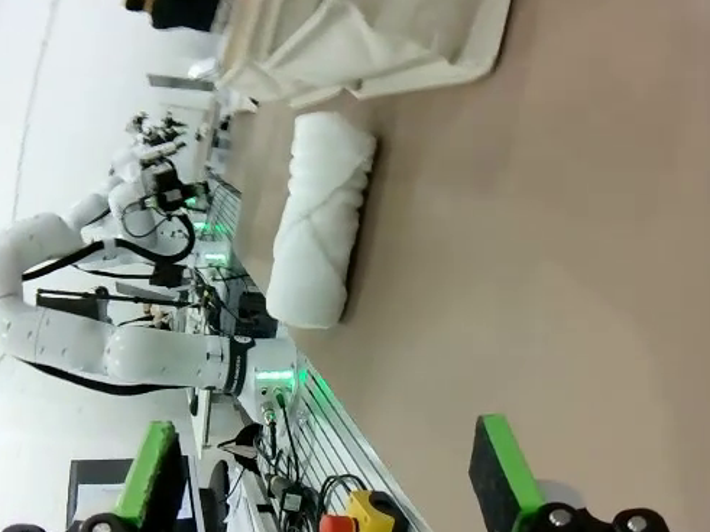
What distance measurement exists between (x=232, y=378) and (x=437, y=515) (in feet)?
2.419

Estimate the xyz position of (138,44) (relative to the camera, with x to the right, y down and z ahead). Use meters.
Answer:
(-2.186, -2.300, 4.742)

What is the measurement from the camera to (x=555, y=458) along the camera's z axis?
0.256 m

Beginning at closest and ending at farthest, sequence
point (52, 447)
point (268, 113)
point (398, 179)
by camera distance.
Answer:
point (398, 179)
point (268, 113)
point (52, 447)

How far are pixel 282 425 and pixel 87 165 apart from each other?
4.405 metres

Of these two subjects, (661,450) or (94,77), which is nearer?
(661,450)

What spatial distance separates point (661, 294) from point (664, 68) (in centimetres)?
11.4

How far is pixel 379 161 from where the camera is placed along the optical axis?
52.1 centimetres

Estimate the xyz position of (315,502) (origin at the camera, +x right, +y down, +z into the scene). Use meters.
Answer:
(-0.069, 0.429, 0.889)

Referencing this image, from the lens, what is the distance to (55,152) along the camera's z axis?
14.280 ft

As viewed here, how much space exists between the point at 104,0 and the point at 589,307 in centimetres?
580.3

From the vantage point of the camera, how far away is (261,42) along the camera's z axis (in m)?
0.556

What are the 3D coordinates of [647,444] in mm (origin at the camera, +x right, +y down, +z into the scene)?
(135, 80, 206)

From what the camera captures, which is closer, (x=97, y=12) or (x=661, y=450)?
(x=661, y=450)

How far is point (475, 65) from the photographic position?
0.355m

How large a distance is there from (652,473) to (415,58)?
1.005ft

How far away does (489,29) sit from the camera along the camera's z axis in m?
0.346

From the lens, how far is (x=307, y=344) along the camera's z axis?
2.079 ft

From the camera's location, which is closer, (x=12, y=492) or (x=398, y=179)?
(x=398, y=179)

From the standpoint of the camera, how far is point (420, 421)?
0.385 meters

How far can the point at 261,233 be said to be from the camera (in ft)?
3.087

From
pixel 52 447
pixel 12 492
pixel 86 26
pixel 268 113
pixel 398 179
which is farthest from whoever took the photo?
pixel 86 26

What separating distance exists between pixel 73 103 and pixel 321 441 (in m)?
4.807
